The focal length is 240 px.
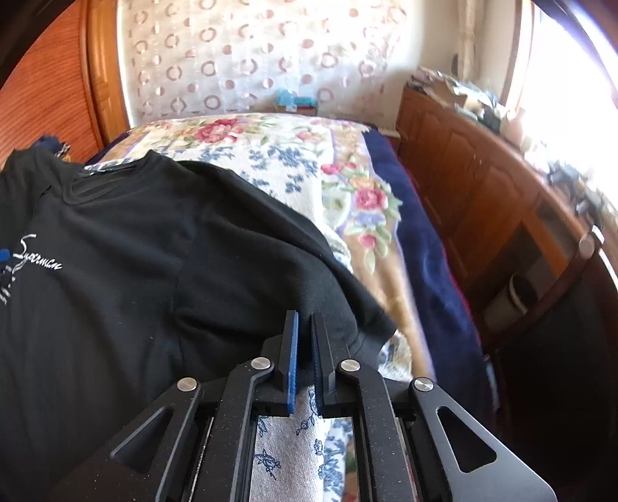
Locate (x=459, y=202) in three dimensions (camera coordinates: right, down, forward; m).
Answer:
(0.832, -0.287, 1.037)

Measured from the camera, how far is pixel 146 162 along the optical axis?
243mm

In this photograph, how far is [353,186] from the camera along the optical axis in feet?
2.381

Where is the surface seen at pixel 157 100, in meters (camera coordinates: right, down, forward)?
(-1.293, -1.380, 1.465)

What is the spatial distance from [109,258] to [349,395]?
0.200 m

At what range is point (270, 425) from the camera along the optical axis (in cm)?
9.8

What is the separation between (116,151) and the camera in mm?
788

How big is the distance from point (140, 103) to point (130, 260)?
7.676 feet

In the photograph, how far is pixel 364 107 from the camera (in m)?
1.627

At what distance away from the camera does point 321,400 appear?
6.7 centimetres

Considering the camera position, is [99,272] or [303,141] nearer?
[99,272]

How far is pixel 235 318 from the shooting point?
131 mm

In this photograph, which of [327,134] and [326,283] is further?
[327,134]

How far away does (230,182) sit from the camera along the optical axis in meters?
0.194

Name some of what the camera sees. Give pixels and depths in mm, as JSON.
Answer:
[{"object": "floral blanket", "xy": [270, 155], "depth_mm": 274}]

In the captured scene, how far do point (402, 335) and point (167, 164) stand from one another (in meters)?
0.448

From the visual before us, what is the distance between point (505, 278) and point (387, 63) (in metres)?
1.713

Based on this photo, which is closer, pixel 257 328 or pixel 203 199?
pixel 257 328
